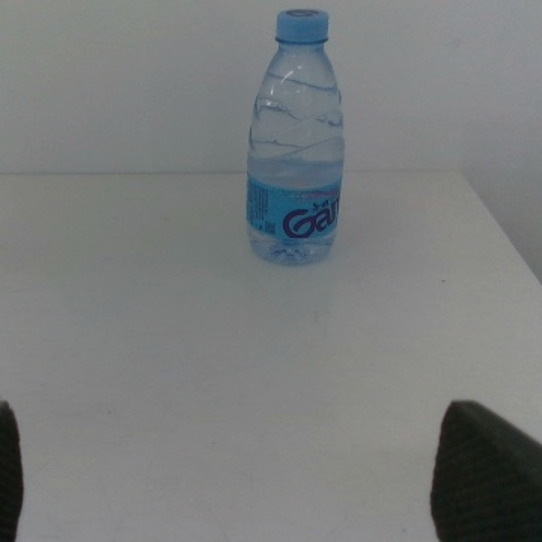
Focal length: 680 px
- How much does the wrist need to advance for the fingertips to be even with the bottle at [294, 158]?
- 33.9cm
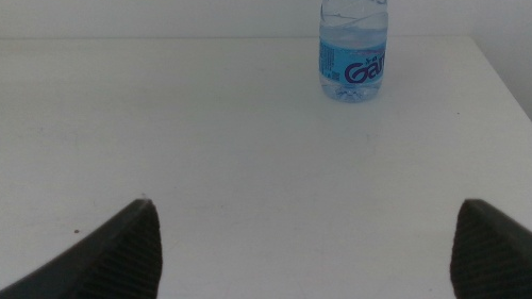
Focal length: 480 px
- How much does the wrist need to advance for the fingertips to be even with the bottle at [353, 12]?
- 34.1cm
